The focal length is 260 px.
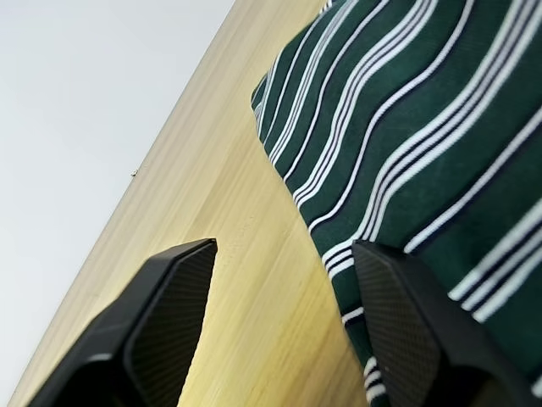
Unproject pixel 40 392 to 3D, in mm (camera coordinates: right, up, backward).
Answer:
(-43, -31, -45)

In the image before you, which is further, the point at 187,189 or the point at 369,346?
the point at 187,189

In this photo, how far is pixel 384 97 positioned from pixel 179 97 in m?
0.585

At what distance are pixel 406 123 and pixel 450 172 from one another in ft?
0.087

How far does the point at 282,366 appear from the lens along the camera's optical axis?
0.337ft

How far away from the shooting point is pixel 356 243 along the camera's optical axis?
0.094 meters

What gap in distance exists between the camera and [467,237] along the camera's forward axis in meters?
0.076

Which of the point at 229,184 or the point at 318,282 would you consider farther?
the point at 229,184

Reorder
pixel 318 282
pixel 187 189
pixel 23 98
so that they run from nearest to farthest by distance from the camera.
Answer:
pixel 318 282 < pixel 187 189 < pixel 23 98

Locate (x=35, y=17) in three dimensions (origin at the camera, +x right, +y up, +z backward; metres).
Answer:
(-0.406, 0.344, -0.417)

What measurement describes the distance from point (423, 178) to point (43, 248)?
675mm

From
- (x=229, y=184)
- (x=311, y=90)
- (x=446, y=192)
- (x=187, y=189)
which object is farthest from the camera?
(x=187, y=189)

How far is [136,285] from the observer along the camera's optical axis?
63 millimetres

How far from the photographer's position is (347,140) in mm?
121

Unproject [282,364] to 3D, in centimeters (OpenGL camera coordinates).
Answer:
(0.3, -5.7, -10.3)

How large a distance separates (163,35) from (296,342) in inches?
25.61

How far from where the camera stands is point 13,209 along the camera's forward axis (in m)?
0.474

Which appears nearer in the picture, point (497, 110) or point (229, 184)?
point (497, 110)

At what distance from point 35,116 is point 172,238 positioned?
0.442m

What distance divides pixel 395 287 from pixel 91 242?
0.651 metres

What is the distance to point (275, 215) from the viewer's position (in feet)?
0.484

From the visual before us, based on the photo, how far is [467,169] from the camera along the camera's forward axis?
8.0 cm

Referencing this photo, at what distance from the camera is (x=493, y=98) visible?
8.1 cm
